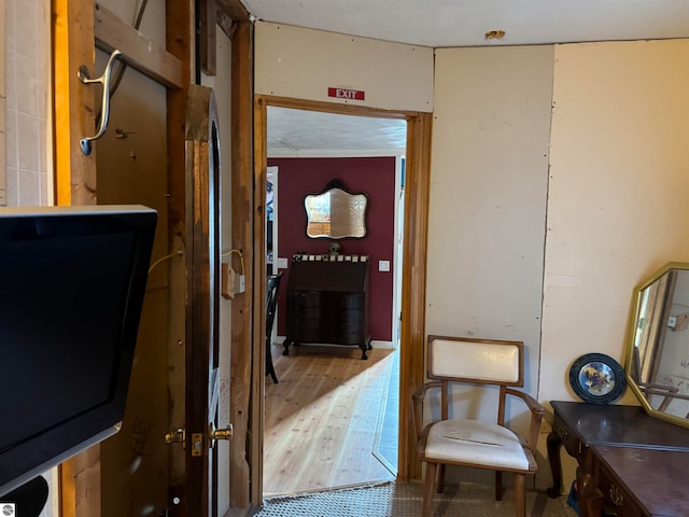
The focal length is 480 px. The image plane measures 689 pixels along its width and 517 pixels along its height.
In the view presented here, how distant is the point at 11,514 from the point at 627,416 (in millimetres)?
2469

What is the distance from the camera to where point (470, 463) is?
6.84ft

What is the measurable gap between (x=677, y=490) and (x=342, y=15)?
2249mm

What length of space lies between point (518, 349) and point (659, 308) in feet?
2.30

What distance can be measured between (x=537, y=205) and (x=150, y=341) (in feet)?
6.42

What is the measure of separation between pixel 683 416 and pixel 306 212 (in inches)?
164

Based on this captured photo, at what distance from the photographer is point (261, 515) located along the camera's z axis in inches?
92.9

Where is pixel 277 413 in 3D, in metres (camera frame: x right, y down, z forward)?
(-0.52, 1.20, 3.74)

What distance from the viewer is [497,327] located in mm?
2557

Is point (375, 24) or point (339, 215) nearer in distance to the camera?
point (375, 24)

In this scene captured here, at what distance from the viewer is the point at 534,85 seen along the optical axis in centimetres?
244

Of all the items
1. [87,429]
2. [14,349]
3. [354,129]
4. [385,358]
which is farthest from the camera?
[385,358]

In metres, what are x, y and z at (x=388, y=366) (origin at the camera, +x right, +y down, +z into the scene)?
(0.46, 1.13, 5.03)

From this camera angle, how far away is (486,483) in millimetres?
2600

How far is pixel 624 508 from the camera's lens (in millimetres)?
1724

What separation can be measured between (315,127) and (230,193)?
2.13 meters

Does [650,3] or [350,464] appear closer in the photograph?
[650,3]

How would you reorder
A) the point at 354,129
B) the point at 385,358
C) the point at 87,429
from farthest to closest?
the point at 385,358
the point at 354,129
the point at 87,429

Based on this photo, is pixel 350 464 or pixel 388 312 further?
pixel 388 312

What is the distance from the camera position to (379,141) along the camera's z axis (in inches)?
193

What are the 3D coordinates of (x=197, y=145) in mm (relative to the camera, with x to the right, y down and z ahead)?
(-294, -225, 964)

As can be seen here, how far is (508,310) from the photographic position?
8.35 feet

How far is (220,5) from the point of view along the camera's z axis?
6.50 feet
